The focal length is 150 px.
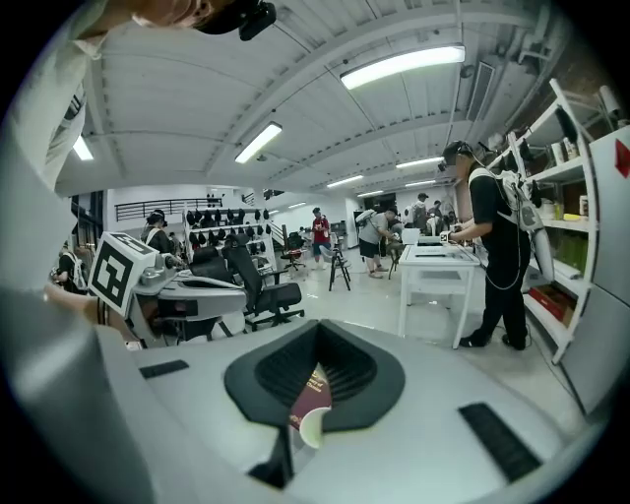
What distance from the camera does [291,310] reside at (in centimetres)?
205.4

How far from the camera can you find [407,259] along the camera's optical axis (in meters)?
1.087

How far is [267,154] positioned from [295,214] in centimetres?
270.8

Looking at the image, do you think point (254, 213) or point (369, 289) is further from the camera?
point (254, 213)

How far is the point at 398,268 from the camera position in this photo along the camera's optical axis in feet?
10.547

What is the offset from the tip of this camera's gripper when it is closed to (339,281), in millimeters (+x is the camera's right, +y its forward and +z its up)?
(398, 2882, -623)

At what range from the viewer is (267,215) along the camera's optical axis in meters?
3.836

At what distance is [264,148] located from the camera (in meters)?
2.617

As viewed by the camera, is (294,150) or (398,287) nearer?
(398,287)

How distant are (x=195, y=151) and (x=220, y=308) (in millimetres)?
3469

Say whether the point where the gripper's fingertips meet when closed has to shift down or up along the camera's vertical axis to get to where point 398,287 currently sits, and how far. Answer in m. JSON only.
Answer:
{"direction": "down", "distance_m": 0.619}

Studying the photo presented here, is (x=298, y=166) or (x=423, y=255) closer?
(x=423, y=255)

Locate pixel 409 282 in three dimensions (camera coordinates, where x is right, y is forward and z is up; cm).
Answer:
(76.1, 112.8, -28.7)

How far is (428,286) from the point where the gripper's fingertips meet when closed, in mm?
1259

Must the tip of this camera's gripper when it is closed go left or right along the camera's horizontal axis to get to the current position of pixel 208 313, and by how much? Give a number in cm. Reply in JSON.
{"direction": "left", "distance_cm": 11.8}

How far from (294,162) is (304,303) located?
3209mm

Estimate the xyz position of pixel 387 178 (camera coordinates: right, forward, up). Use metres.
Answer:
(2.338, 4.627, 2.424)

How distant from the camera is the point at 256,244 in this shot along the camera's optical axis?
3.597 m

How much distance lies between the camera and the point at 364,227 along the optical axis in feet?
9.490

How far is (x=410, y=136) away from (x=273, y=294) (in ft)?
12.854

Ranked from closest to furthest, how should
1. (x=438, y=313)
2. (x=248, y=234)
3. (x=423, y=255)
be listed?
(x=423, y=255)
(x=438, y=313)
(x=248, y=234)

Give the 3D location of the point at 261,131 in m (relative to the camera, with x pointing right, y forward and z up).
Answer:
(-0.811, 1.653, 1.613)

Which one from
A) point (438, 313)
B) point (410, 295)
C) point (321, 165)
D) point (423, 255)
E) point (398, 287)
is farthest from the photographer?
point (321, 165)

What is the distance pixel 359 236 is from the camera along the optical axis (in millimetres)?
2999

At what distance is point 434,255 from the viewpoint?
1035mm

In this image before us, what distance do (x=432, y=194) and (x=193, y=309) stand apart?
6209 mm

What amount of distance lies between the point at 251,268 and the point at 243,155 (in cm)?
195.3
